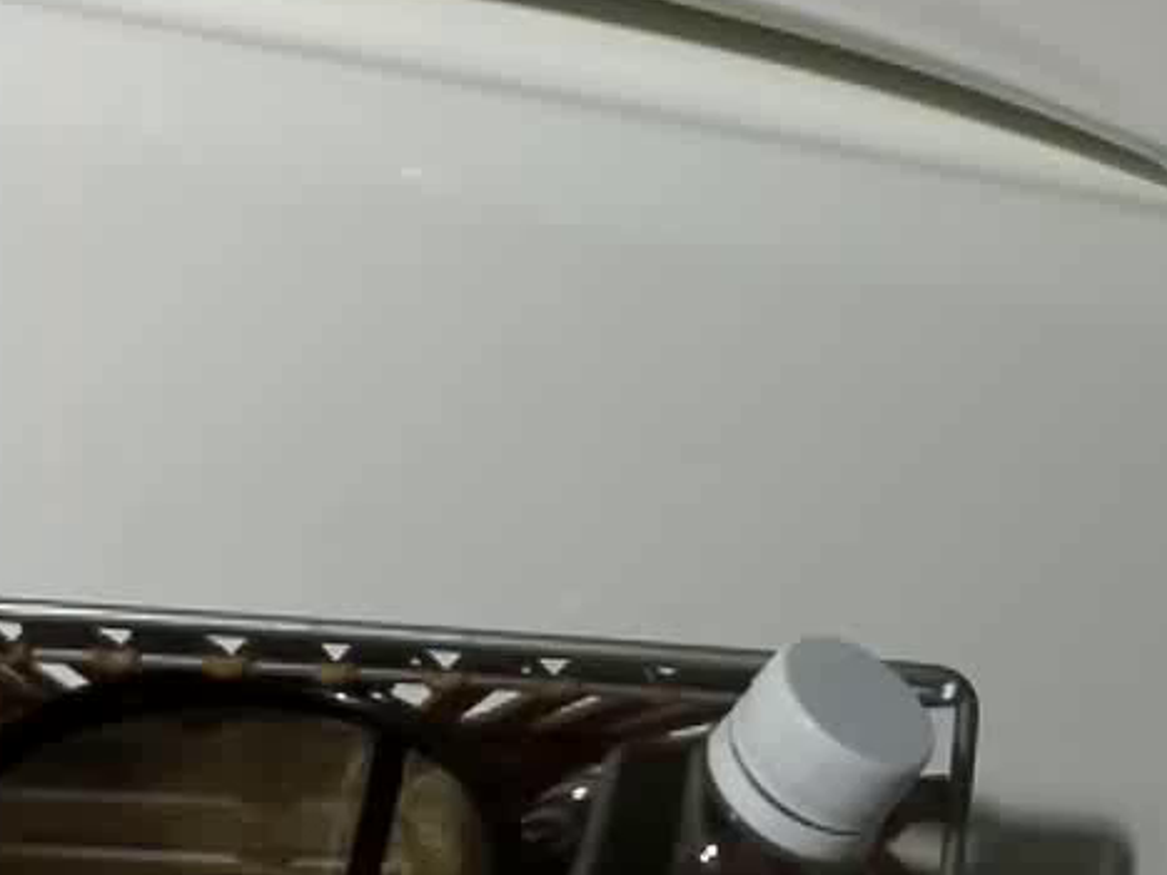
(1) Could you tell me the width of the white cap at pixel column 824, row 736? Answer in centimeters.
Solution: ~2.9 cm
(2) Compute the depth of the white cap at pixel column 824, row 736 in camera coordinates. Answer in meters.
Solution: ~0.280 m
